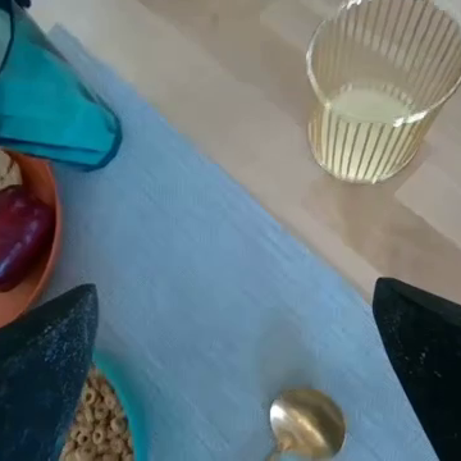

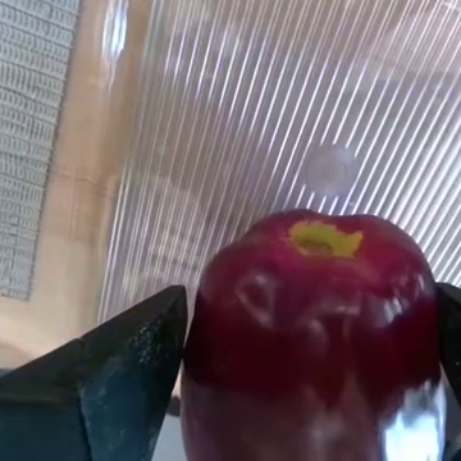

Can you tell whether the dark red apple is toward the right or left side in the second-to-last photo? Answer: left
